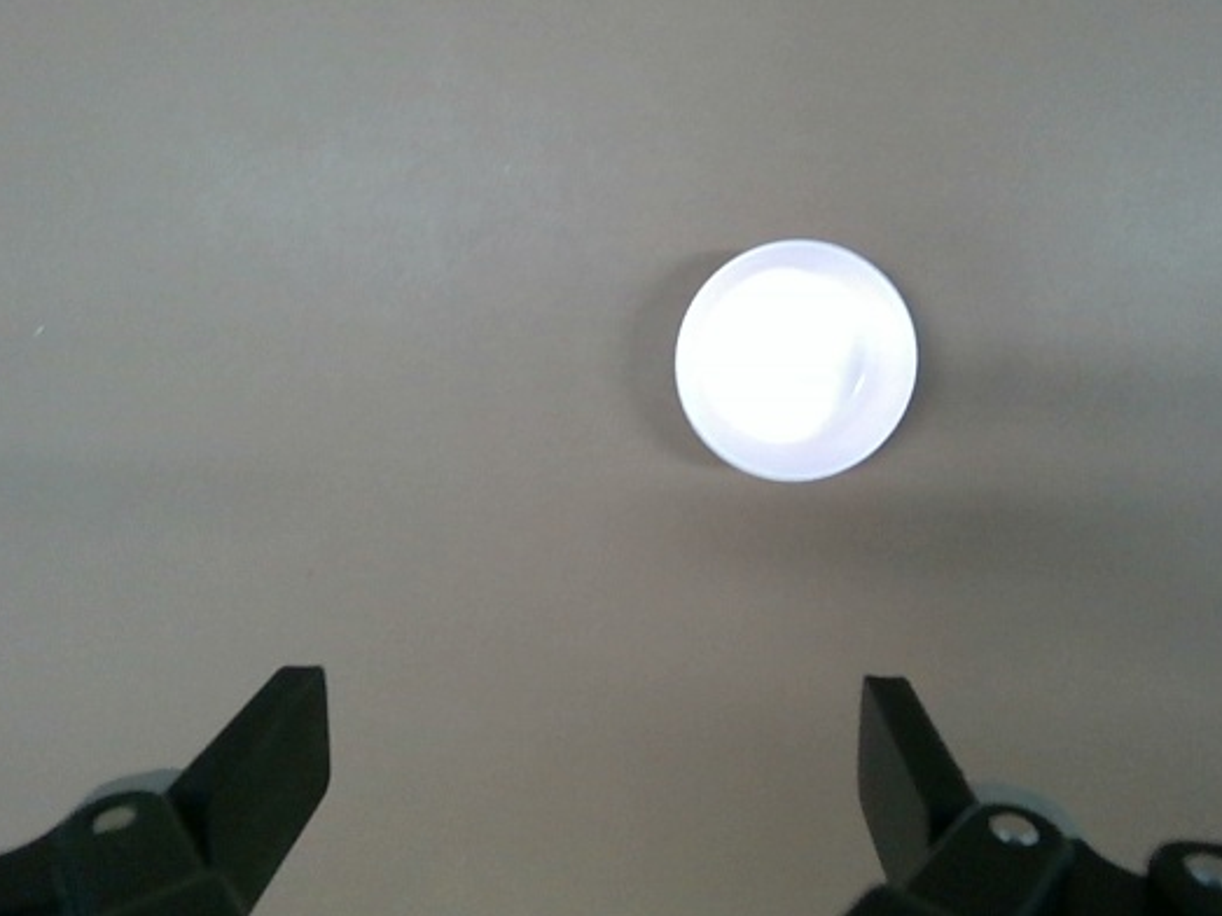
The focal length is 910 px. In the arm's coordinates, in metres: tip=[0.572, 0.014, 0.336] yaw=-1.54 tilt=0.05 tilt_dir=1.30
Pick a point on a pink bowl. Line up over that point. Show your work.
Pink bowl: at (797, 363)
Where the gripper would land: (664, 451)
Offset right in the image ≈ 0.073 m
Offset up in the image ≈ 0.049 m
Image right, in the arm's axes = (cos(yaw), sin(yaw)) = (cos(-1.54), sin(-1.54)) = (0.031, -1.000)
Image up, in the arm's axes = (-sin(yaw), cos(yaw)) = (1.000, 0.031)
Move = offset right * image right + offset up * image up = 0.073 * (0.031, -1.000) + 0.049 * (1.000, 0.031) = (0.051, -0.071) m
New position = tip + move = (0.572, 0.014) + (0.051, -0.071) = (0.623, -0.057) m
Length of the move = sqrt(0.051^2 + (-0.071)^2) = 0.087 m
Lined up before the move (within 0.02 m)? 0.087 >= 0.02, so no
